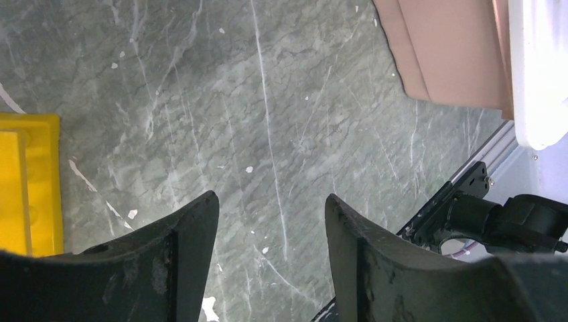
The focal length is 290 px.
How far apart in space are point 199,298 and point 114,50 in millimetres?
200

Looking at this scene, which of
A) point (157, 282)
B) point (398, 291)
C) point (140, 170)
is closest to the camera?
point (398, 291)

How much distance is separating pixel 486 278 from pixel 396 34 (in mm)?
340

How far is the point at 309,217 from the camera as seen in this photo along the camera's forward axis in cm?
34.3

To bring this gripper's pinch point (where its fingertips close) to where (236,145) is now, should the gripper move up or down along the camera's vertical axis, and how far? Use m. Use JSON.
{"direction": "up", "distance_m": 0.034}

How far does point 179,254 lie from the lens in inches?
3.61

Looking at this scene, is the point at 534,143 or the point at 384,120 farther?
the point at 384,120

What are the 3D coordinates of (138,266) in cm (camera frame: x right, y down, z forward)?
(-3.3, 2.4, 6.6)

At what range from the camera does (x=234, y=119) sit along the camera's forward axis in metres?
0.276

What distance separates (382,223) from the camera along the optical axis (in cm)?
40.9

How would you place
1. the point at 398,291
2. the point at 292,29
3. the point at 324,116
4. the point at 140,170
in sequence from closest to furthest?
the point at 398,291 → the point at 140,170 → the point at 292,29 → the point at 324,116

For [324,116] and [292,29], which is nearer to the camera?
[292,29]

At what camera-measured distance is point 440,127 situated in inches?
17.01

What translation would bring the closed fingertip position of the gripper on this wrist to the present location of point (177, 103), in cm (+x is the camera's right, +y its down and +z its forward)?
(-8.6, -6.8, 10.0)

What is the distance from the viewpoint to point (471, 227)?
0.424 meters

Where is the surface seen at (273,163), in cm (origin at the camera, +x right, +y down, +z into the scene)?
(-1.0, 0.1, 30.6)

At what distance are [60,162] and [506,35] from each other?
357mm

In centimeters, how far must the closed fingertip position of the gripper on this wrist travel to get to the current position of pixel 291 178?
17.2

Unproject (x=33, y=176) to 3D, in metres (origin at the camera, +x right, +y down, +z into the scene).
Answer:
(-0.174, 0.009, 0.199)

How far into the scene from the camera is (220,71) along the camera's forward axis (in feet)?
0.858

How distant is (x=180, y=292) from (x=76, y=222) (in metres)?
0.189

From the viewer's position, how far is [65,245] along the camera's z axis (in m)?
0.228

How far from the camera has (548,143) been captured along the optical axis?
25.7cm

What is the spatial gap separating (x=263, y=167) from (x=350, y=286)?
0.707ft

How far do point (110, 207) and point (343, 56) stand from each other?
0.276 metres

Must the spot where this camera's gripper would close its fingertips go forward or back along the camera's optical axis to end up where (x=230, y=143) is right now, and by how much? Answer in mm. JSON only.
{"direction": "forward", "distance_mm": 129}
